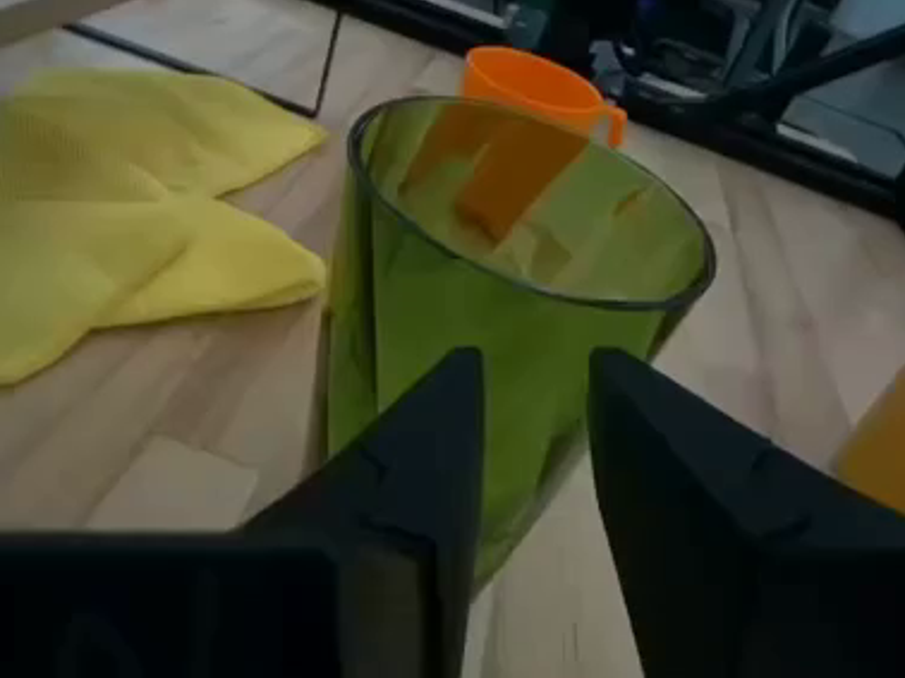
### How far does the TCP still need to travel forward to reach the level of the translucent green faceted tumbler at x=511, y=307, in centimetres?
4.4cm in the pointing direction.

